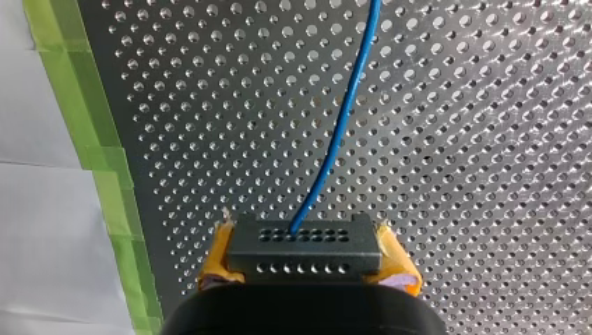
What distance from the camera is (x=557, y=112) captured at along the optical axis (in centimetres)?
35.7

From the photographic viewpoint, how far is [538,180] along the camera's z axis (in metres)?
0.389

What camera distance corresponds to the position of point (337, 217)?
43.1cm

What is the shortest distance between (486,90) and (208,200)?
28.1cm

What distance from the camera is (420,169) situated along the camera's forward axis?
39.5 cm

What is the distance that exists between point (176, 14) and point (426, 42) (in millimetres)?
205

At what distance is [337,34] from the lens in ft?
1.126

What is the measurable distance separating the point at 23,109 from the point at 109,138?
0.284 feet

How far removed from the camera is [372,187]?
1.345 feet

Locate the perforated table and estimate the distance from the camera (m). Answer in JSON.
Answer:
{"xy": [453, 140], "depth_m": 0.378}

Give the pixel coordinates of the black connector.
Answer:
(305, 244)

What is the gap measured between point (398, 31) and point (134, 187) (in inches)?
11.73

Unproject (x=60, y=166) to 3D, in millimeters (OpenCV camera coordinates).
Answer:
(-245, -13, 436)

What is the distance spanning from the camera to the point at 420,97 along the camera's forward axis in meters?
0.362

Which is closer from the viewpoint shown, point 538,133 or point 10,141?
point 538,133

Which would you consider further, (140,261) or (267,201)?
(140,261)

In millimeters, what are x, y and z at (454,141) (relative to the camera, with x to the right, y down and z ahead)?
(141, -34, 378)

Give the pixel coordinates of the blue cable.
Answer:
(335,133)

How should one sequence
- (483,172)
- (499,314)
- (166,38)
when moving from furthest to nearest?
(499,314) → (483,172) → (166,38)

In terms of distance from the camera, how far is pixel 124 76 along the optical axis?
0.379m
